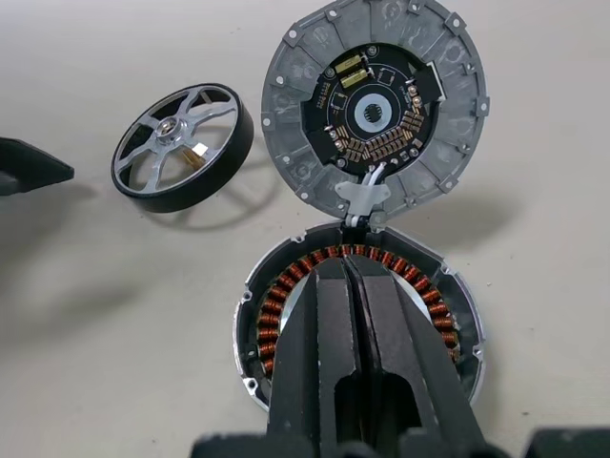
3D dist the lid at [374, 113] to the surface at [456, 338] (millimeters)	95
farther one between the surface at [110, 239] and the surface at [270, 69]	surface at [110, 239]
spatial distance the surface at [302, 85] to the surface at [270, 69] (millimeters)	14
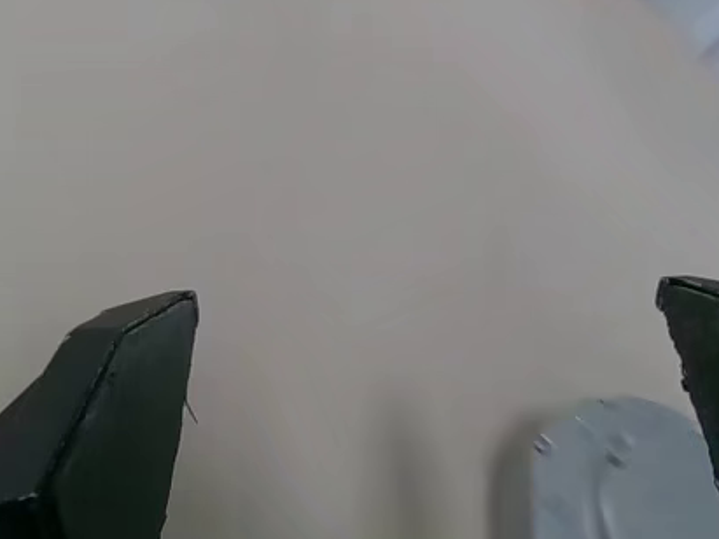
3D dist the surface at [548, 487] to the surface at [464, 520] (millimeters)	25
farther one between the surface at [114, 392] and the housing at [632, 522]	housing at [632, 522]
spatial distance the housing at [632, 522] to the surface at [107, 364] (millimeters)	169
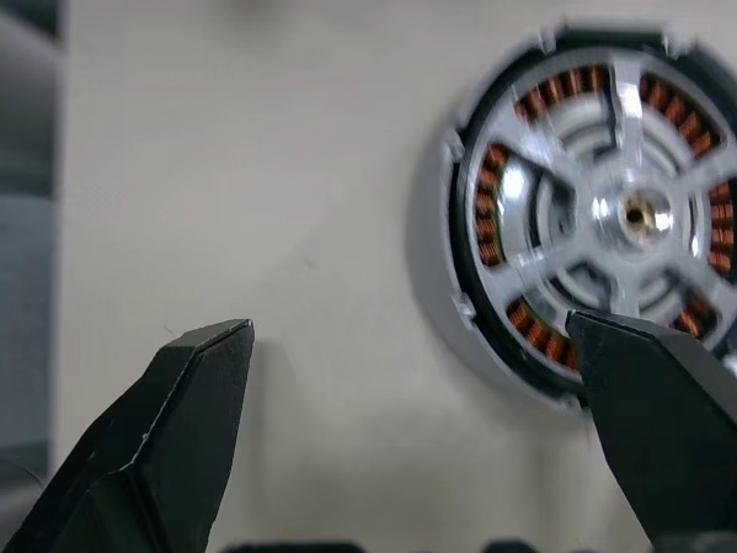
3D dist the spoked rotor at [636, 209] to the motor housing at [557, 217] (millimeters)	19
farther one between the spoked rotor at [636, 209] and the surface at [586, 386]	spoked rotor at [636, 209]
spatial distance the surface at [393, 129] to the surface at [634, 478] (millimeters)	97
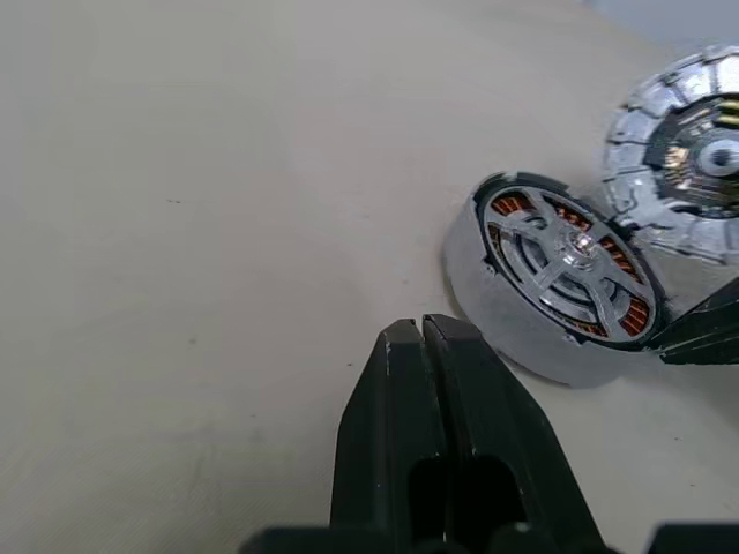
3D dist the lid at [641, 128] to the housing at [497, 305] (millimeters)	103
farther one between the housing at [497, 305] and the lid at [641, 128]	lid
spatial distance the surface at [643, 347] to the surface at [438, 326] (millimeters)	117
